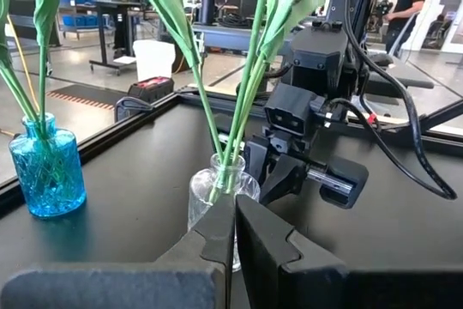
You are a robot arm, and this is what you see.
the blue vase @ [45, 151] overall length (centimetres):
10
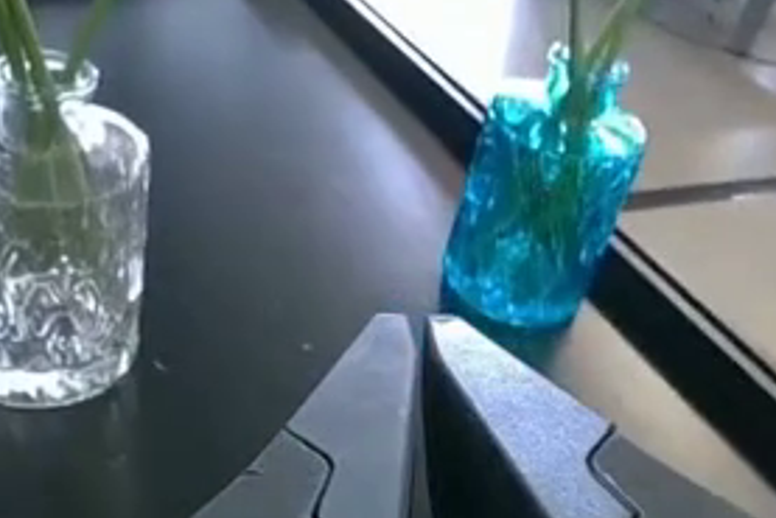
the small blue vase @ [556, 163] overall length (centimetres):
9
